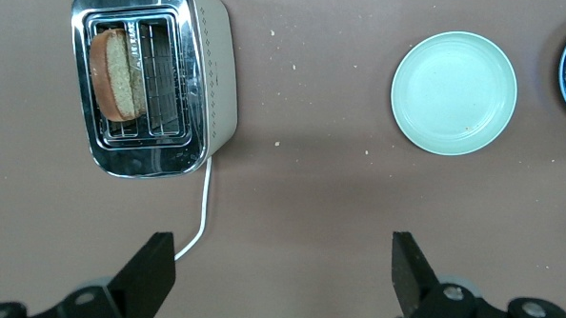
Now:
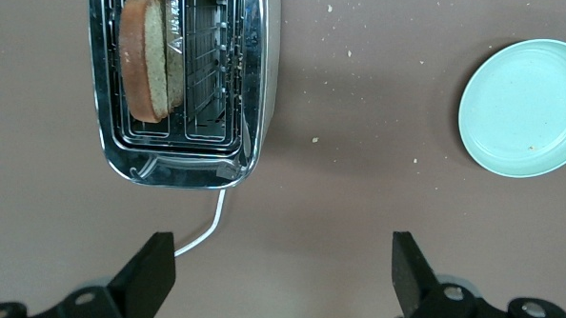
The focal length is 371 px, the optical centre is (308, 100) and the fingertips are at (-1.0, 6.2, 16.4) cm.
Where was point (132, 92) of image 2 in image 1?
[101, 97]
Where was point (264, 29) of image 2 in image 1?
[197, 44]
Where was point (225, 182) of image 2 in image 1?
[184, 167]
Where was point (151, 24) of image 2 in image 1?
[114, 49]
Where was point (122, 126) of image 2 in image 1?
[103, 131]
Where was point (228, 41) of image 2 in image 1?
[172, 57]
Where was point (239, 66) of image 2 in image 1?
[183, 75]
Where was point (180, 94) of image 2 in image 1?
[144, 103]
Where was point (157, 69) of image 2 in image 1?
[121, 81]
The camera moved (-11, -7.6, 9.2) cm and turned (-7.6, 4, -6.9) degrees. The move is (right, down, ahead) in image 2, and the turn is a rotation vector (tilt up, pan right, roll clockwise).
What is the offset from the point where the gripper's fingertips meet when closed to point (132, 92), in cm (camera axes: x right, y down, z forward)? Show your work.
Match in image 1: (101, 97)
Lens distortion: small
With the camera's turn undone = (101, 97) rotated by (7.6, -4, 6.9) degrees = (67, 18)
Disparity in y = 18 − 92 = -74 px
Pixels from centre = 18 − 100 = -82 px
Depth = (focal length × move down − pixels from centre × move ahead) ÷ disparity = (371 × (-7.6) − (-82) × 9.2) ÷ (-74) = (-2819.6 − (-754.4)) ÷ (-74) = -2065.2 ÷ (-74) = 27.9 cm
Right of the camera = (x − centre x) × depth ÷ focal length = (132 − 308) × 27.9 ÷ 371 = -13.2 cm
Down from the camera = (y − centre y) × depth ÷ focal length = (92 − 100) × 27.9 ÷ 371 = -0.6 cm
From the fingertips = (right, down, depth) − fingertips = (-13.2, -0.6, 27.9) − (-1.0, 6.2, 16.4) = (-12.2, -6.8, 11.5) cm
Between the fingers? no
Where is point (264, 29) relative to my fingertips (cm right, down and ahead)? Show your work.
Match in image 1: (197, 44)
Lens distortion: small
With the camera's turn undone = (197, 44) rotated by (7.6, -4, 6.9) degrees = (175, -25)
Disparity in x = 175 − 264 = -89 px
Pixels from centre = 175 − 308 = -133 px
Depth = (focal length × move right − pixels from centre × move ahead) ÷ disparity = (371 × (-11) − (-133) × 9.2) ÷ (-89) = (-4081 − (-1223.6)) ÷ (-89) = -2857.4 ÷ (-89) = 32.1 cm
Right of the camera = (x − centre x) × depth ÷ focal length = (264 − 308) × 32.1 ÷ 371 = -3.8 cm
Down from the camera = (y − centre y) × depth ÷ focal length = (29 − 100) × 32.1 ÷ 371 = -6.1 cm
From the fingertips = (right, down, depth) − fingertips = (-3.8, -6.1, 32.1) − (-1.0, 6.2, 16.4) = (-2.8, -12.3, 15.7) cm
Between the fingers? no
